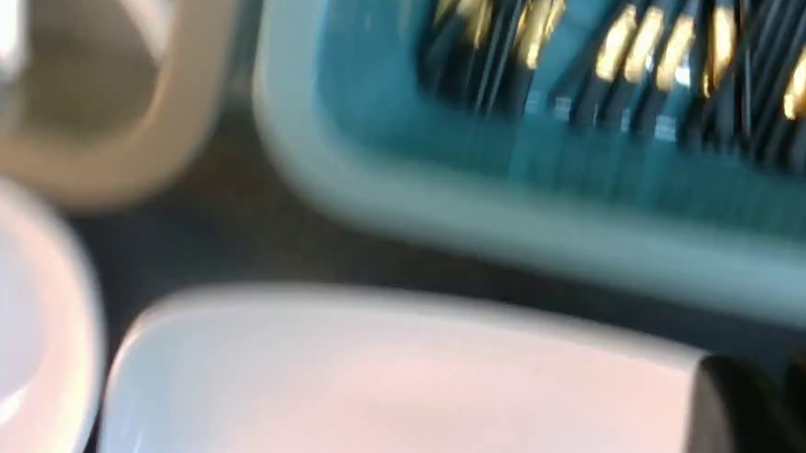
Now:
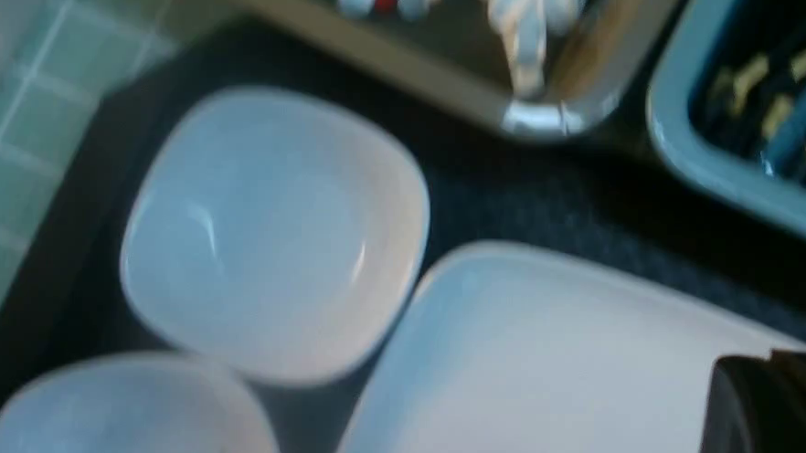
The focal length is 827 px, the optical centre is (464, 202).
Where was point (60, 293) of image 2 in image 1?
out of view
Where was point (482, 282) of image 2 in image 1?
[194, 346]
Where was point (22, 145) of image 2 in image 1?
out of view
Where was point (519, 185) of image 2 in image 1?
[215, 202]
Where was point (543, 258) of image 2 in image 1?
[262, 300]
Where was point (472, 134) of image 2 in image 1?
hidden
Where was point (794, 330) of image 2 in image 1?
[623, 312]
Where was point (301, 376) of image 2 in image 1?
out of view
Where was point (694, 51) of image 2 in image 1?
[290, 26]
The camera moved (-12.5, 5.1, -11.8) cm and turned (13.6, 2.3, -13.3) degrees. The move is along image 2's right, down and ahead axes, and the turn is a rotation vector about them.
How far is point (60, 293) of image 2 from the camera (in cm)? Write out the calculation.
Same point in image 1: out of view, so can't triangulate
Depth ≈ 36.4 cm
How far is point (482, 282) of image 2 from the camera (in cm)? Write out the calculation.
Same point in image 1: (194, 346)
Lens distortion: small
Corrected for the turn = (194, 346) rotated by (-13.6, -2.3, 13.3) degrees = (86, 485)
Shift in x = 86 - 482 = -396 px
Pixels from centre = 86 - 464 = -378 px
Depth = (focal length × move right - pixels from centre × move ahead) / shift = (827 × (-12.5) - (-378) × (-11.8)) / (-396) = (-10337.5 - 4460.4) / (-396) = -14797.9 / (-396) = 37.4 cm
